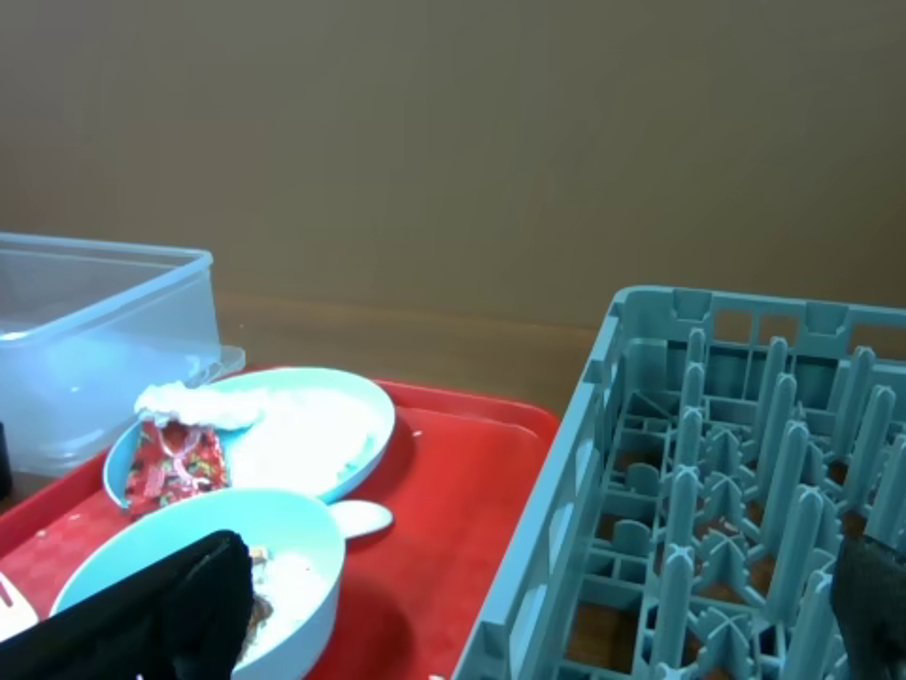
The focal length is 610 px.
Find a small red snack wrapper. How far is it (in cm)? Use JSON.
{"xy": [180, 471], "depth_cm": 37.7}
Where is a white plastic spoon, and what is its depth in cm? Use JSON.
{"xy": [361, 516], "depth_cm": 36.0}
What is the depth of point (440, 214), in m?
0.635
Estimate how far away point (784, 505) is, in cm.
32.6
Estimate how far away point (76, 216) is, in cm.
74.7
